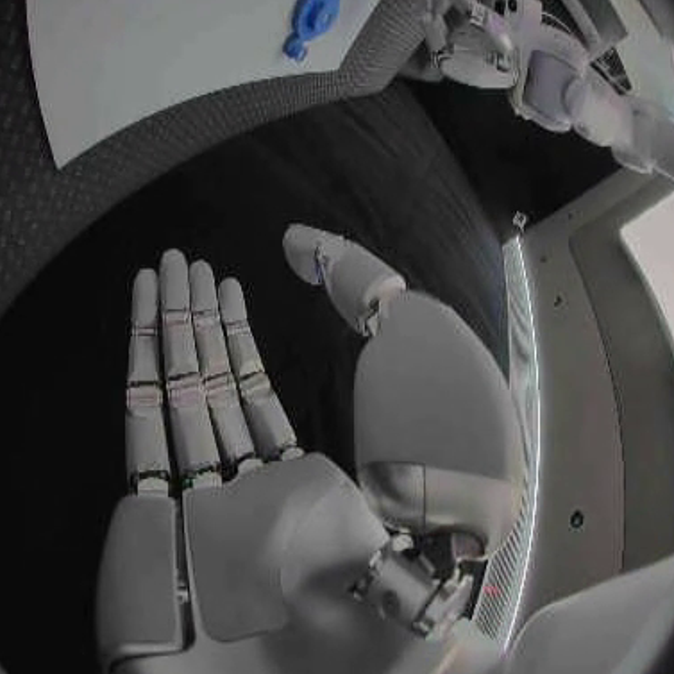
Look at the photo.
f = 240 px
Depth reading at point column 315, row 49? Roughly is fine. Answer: 9 inches
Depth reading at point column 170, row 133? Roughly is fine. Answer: 6 inches
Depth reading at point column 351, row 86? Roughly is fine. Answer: 17 inches
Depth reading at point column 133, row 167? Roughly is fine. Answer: 5 inches
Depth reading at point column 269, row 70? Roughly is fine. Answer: 7 inches
